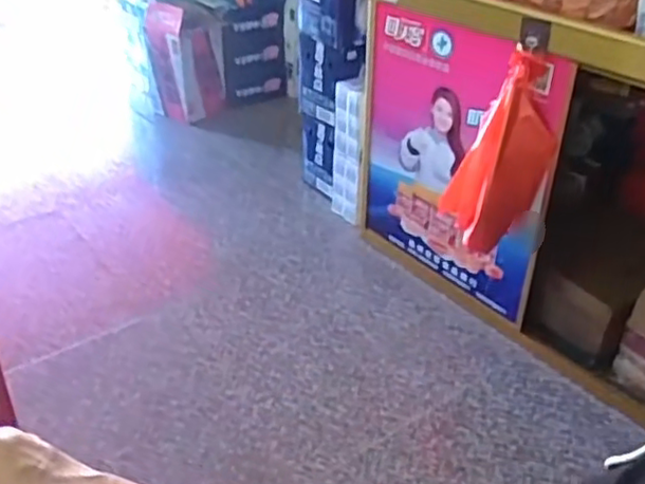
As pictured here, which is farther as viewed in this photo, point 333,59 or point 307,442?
point 333,59

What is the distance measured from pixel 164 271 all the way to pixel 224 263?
16.9 cm

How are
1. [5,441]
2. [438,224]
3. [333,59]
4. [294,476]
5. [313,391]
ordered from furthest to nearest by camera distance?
[333,59] > [438,224] > [313,391] > [294,476] > [5,441]

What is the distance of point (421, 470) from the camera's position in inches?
52.73

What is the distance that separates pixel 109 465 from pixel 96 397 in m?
0.170

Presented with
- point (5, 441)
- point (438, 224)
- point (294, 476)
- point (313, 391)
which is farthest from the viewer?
point (438, 224)

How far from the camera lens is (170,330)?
5.583 feet

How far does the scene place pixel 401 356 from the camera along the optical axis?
5.333ft

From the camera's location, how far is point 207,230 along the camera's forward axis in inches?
83.94

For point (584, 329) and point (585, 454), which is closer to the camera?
point (585, 454)

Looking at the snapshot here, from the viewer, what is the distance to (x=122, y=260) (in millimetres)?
1950

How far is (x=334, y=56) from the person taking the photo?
1.976 meters

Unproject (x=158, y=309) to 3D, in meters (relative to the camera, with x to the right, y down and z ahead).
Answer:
(-0.420, 0.172, 1.763)

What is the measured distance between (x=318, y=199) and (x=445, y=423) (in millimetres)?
1042

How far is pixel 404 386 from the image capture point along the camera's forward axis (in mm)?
1548

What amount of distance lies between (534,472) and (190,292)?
965 mm

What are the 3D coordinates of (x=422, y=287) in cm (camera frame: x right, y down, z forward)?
(27.2, 12.5, 187.6)

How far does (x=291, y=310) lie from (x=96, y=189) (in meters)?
0.995

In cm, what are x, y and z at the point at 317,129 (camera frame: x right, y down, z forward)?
(-1.5, -35.8, 219.2)

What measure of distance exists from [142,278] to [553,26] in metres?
1.205

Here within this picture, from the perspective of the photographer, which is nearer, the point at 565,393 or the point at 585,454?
the point at 585,454

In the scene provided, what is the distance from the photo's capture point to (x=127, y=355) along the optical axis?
63.07 inches

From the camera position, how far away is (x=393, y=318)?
68.63 inches
